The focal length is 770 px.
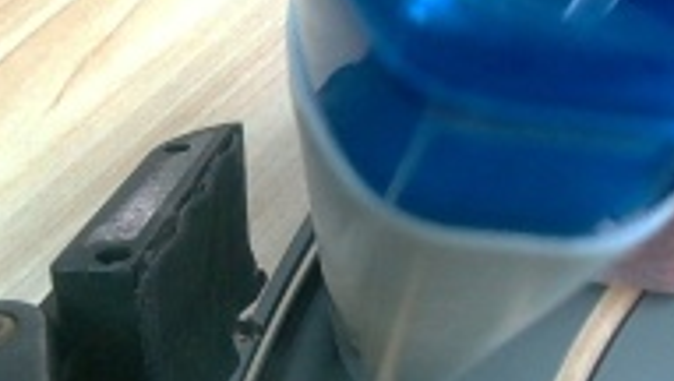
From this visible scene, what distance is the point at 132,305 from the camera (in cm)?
7.3

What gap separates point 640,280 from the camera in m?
0.189

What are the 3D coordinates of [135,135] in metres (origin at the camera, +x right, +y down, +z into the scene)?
(-0.055, -0.015, 0.216)

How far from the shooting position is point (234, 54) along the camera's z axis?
0.733ft

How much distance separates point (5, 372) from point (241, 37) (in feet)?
0.558

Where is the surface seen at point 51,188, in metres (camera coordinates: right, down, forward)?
(-0.076, -0.001, 0.212)

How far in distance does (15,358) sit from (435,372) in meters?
0.125

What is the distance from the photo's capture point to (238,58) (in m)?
0.223

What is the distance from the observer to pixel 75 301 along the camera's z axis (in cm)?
7.3

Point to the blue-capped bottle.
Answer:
(538,37)

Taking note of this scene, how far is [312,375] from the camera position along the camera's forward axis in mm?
190

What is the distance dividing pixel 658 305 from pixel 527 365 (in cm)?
3.9

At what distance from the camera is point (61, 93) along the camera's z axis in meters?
0.221

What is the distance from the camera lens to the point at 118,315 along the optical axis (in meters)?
0.073
